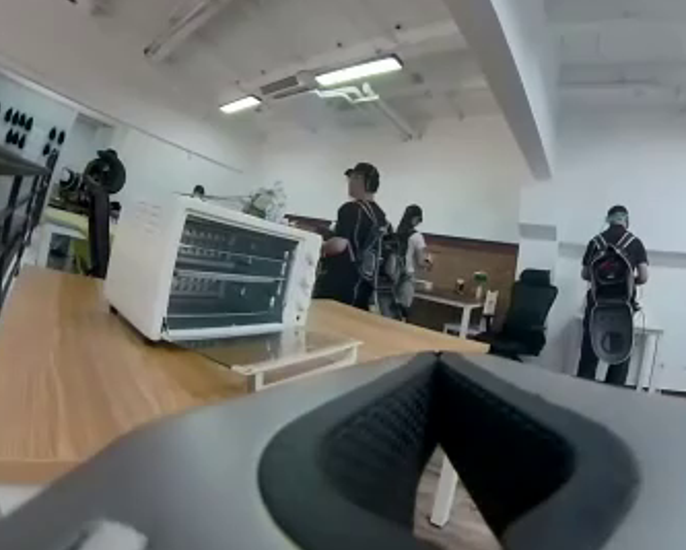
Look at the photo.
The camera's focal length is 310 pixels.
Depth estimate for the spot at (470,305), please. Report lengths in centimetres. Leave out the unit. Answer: 282.7
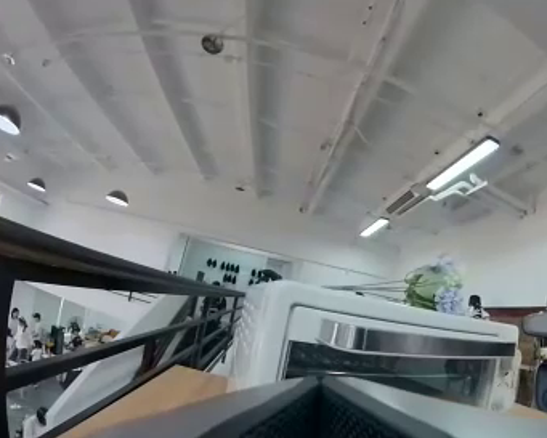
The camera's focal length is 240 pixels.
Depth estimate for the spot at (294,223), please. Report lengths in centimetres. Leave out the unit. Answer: 629.7
